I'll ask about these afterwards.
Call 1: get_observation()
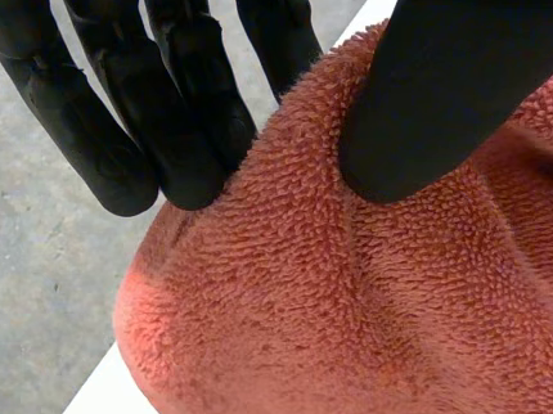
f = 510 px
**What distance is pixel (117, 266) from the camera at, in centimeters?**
61.0 cm

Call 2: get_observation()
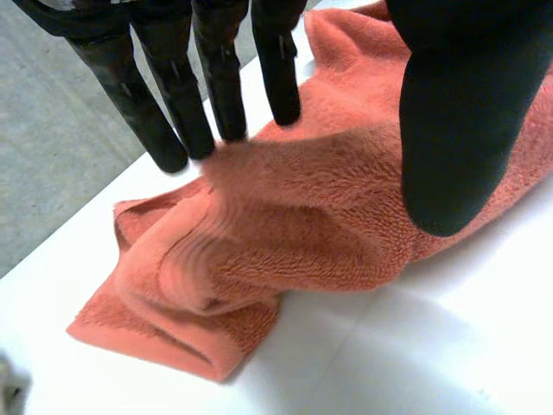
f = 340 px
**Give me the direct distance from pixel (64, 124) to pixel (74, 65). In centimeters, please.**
9.3 cm

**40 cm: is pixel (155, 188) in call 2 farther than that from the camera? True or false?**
true

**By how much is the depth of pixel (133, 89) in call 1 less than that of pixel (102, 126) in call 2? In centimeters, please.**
44.6 cm

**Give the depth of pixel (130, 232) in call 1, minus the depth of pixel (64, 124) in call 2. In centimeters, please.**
8.9 cm

